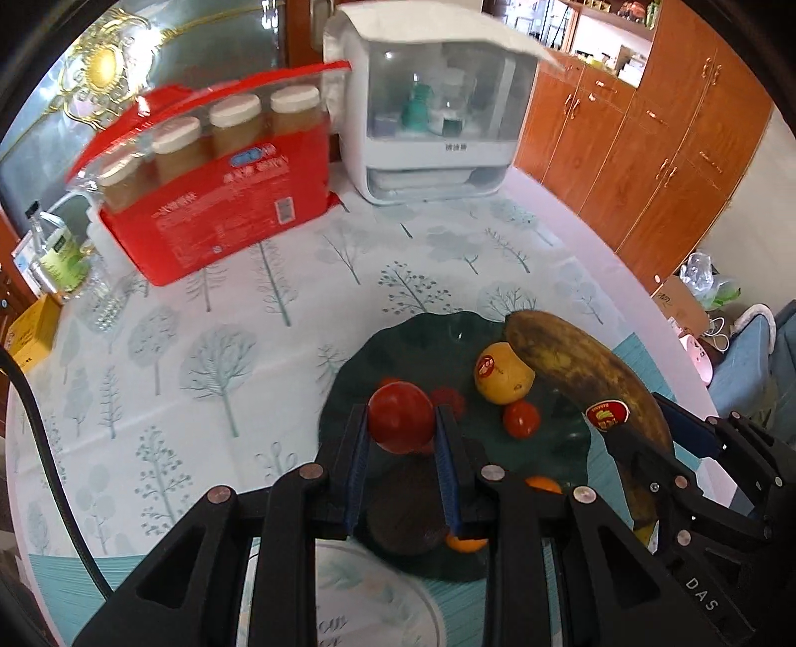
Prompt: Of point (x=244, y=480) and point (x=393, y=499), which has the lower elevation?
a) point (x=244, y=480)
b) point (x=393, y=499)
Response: a

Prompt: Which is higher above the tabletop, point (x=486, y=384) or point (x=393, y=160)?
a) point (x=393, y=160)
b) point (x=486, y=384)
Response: a

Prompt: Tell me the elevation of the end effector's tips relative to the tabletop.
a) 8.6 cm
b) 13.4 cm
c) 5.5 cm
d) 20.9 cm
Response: b

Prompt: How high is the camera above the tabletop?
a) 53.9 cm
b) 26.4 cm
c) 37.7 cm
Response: b

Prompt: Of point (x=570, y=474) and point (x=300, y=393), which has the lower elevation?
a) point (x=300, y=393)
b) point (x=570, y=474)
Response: a

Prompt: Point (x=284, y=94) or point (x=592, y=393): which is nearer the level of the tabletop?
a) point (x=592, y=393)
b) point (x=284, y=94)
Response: a

